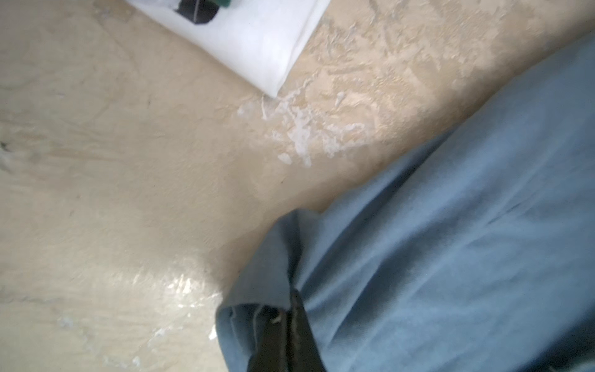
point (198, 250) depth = 115 millimetres
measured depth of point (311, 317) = 115 millimetres
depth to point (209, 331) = 119 millimetres
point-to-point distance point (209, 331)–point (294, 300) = 70 millimetres
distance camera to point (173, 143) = 111 millimetres
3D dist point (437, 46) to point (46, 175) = 231 millimetres
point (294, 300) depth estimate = 83 millimetres
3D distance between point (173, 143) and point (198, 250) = 56 millimetres
